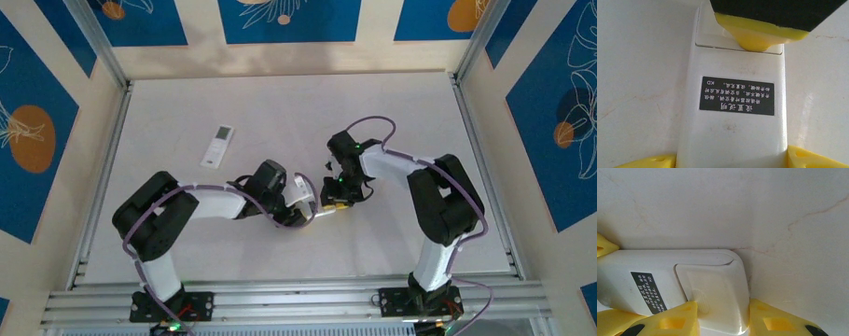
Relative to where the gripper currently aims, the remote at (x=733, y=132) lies 2 millimeters to the right and 21 millimeters up.
